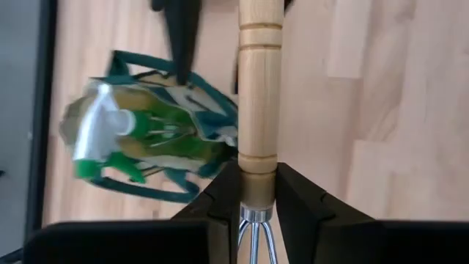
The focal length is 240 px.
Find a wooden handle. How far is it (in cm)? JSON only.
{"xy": [261, 12], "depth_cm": 8.3}
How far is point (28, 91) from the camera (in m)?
1.55
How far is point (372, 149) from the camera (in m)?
0.30
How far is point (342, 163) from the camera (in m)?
0.31
